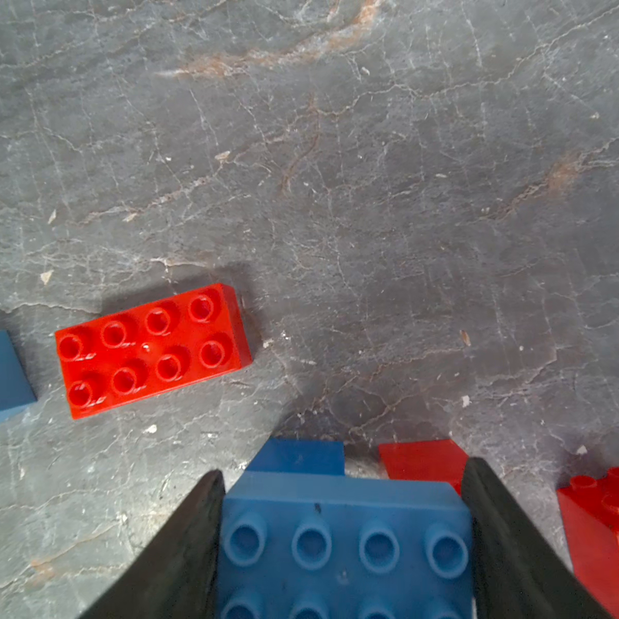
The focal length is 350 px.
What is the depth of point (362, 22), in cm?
15.9
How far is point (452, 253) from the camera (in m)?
0.153
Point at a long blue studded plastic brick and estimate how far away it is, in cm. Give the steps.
Pixel: (334, 547)
Edges: (221, 544), (470, 544)
Apparent size = 470 - 221 = 249 px
True size: about 5.6 cm
Distance = focal length * true size / apparent size = 350 * 5.6 / 249 = 7.9 cm
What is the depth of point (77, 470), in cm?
14.3
